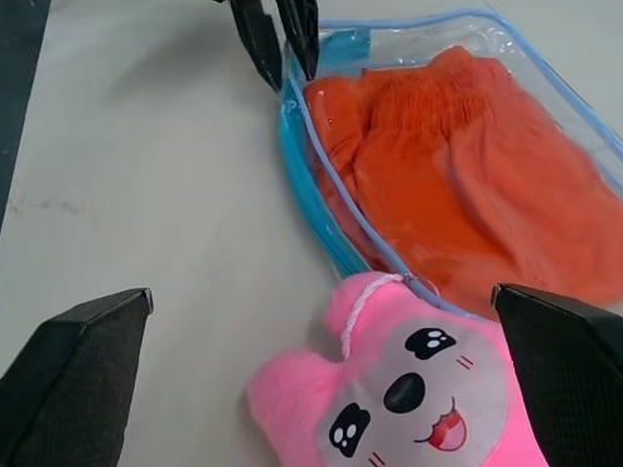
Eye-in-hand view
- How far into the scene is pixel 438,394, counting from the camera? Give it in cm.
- 15.4 centimeters.
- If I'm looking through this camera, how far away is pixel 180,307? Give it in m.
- Somewhere near 0.233 meters.
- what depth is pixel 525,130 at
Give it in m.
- About 0.300 meters.
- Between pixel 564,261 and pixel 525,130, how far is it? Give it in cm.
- ~9.2 centimeters
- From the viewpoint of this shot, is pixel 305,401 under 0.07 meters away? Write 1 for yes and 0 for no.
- 0
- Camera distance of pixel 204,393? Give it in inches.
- Close to 8.0 inches.
